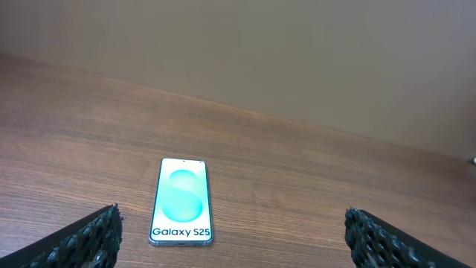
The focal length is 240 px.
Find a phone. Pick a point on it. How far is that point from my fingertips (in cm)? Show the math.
Where the fingertips would meet: at (236, 220), depth ~ 9.5 cm
Phone: at (181, 224), depth ~ 27.8 cm
Ahead = object depth - fingertip depth = 27.8 - 9.5 = 18.3 cm
Right of the fingertips ~ -6.5 cm
Down from the fingertips ~ 7.0 cm
Straight-line distance = sqrt(ahead**2 + right**2 + down**2) = sqrt(18.3**2 + (-6.5)**2 + 7.0**2) = 20.6 cm
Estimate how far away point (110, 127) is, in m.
0.41
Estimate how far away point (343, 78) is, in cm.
59.6
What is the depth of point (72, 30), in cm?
52.6
